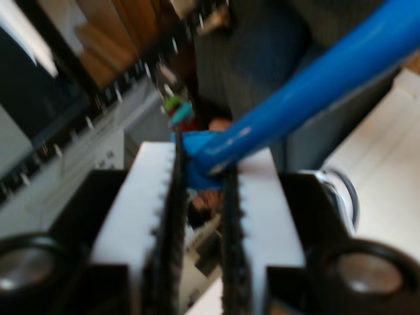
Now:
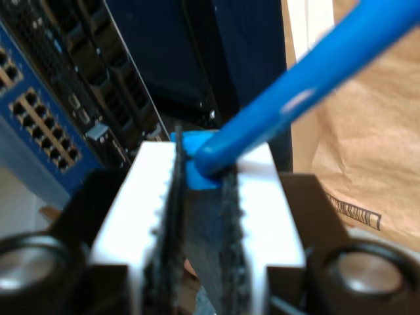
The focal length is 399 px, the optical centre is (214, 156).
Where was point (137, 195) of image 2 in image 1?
moved
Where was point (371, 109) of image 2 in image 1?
out of view
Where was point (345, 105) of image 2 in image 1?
out of view
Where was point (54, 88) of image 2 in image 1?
out of view
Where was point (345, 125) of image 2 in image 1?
out of view
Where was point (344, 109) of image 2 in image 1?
out of view
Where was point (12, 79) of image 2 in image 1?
out of view
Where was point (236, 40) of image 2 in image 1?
out of view
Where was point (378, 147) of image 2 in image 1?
out of view
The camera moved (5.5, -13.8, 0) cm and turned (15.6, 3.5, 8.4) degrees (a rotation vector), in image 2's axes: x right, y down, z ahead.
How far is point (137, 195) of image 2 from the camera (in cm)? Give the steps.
Same point in image 1: it moved, so can't triangulate
Depth by eye: about 8.4 cm
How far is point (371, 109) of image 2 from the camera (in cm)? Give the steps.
Same point in image 1: out of view, so can't triangulate
Depth by eye: about 38.7 cm
